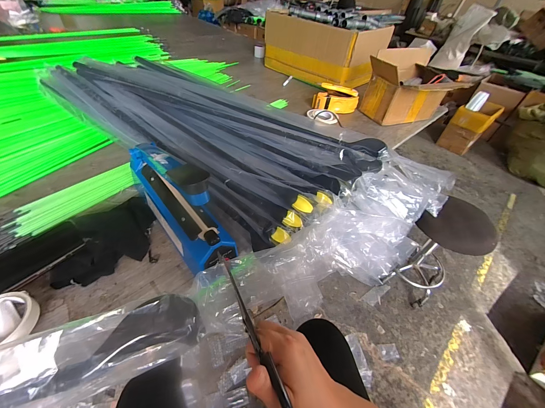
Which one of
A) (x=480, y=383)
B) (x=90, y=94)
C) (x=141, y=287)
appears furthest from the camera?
(x=480, y=383)

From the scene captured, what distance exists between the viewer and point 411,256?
47.39 inches

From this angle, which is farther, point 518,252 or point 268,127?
point 518,252

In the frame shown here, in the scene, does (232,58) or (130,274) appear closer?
(130,274)

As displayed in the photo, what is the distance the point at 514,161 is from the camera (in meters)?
1.779

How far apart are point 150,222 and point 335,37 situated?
92.5 cm

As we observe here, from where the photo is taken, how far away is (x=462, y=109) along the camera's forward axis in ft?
6.078

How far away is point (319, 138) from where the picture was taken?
526mm

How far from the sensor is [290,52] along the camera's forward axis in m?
1.039

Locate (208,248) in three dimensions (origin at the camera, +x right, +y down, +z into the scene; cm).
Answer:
(-9.2, 6.5, 34.1)

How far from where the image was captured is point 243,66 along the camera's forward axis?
1.184 meters

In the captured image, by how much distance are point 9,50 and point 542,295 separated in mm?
2600

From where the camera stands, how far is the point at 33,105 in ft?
2.221

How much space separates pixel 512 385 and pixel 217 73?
5.658ft

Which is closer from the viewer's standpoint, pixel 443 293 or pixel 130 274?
pixel 130 274

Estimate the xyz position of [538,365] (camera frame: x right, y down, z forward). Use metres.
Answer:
(1.007, 0.611, 0.892)

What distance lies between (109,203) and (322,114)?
70.2cm

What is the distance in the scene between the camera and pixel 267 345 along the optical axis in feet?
0.740

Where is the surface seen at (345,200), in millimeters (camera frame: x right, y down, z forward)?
(135, -7, 433)

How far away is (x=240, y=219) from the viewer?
0.433 meters

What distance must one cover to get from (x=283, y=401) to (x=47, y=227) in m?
0.476

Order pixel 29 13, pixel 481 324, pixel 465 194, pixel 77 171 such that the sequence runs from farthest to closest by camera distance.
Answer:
pixel 465 194
pixel 29 13
pixel 481 324
pixel 77 171

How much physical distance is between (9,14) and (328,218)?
70.88 inches
